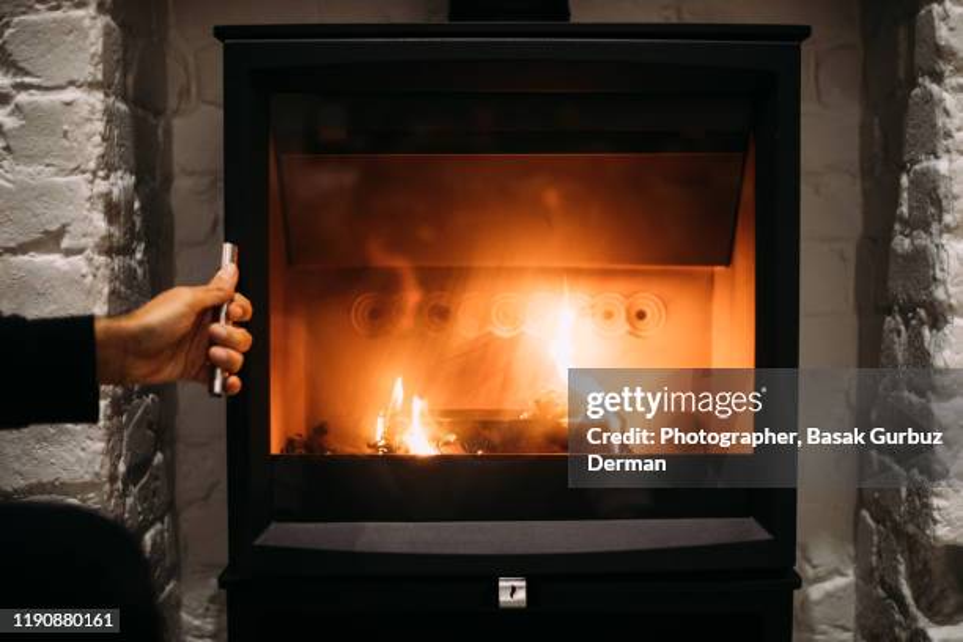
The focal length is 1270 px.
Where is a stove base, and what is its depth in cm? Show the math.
Pixel: (546, 608)
Edge pixels: (230, 608), (792, 608)
Span in pixels = 792 - 230 = 562 px
Actual span ≈ 51.0 cm
Depth = focal length · actual span / span in pixels = 1270 · 51.0 / 562 = 115.2 cm
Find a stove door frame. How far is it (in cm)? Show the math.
Pixel: (504, 44)
Edge pixels: (244, 252), (796, 129)
Span in pixels = √((796 - 244)² + (252 - 129)²) = 566 px
Actual span ≈ 51.0 cm
Depth = focal length · actual span / span in pixels = 1270 · 51.0 / 566 = 114.4 cm
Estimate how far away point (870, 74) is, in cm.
135.5
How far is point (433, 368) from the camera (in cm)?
133.8
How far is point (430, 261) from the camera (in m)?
1.28
